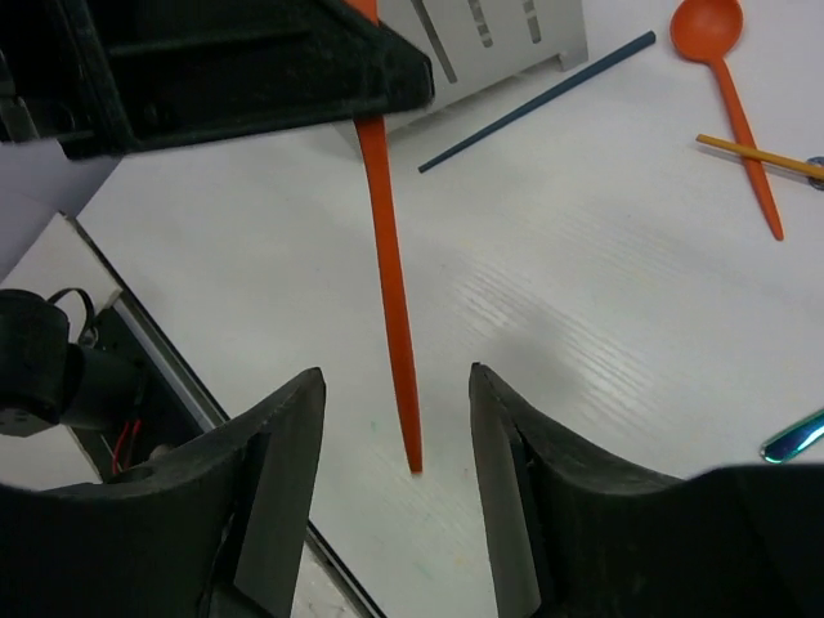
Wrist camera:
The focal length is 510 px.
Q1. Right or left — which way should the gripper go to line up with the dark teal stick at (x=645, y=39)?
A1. right

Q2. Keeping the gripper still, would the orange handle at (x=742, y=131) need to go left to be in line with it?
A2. yes

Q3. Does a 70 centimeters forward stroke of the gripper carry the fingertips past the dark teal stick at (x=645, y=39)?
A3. yes

